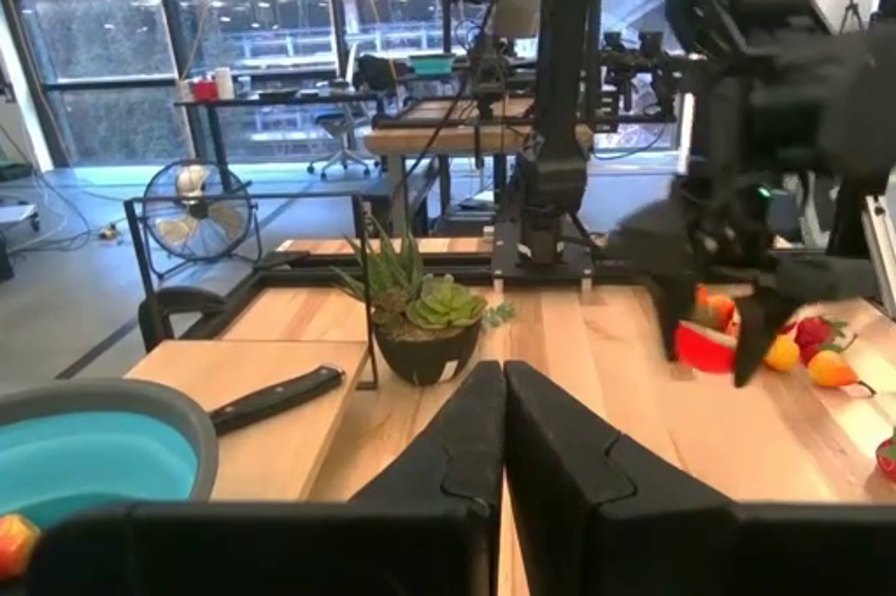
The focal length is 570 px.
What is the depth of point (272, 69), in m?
4.02
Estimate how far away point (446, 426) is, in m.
0.08
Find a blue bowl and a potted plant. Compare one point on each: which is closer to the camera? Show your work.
Blue bowl: pixel (42, 453), depth ≈ 29.9 cm
Potted plant: pixel (428, 312), depth ≈ 50.4 cm
Comparison: 29.9 < 50.4
Closer to the camera: blue bowl
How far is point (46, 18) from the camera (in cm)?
406.2
